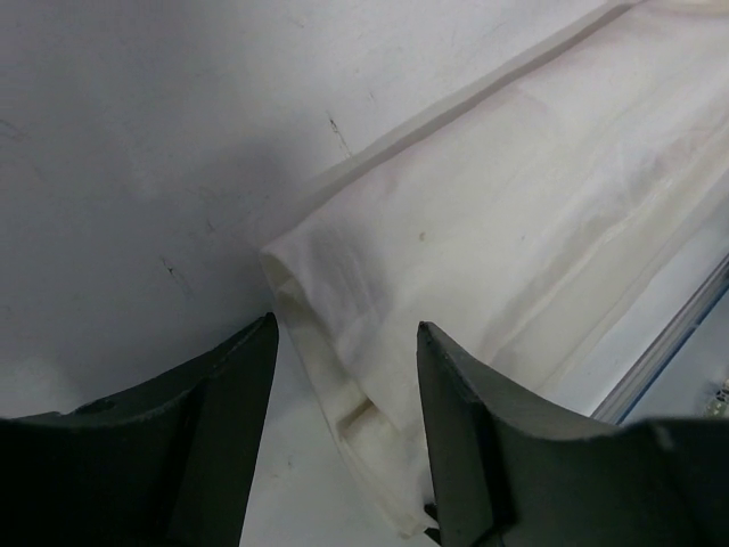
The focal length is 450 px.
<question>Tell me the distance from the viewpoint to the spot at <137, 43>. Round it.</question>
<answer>10cm.</answer>
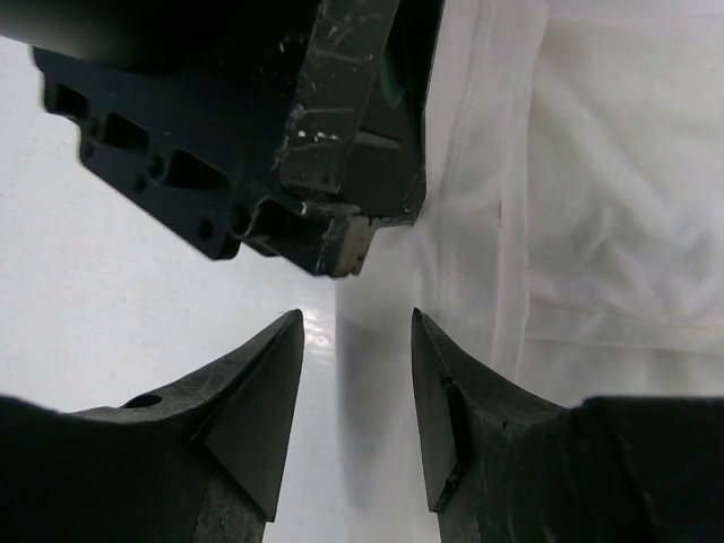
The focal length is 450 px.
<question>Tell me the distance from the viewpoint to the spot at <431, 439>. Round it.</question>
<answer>10cm.</answer>
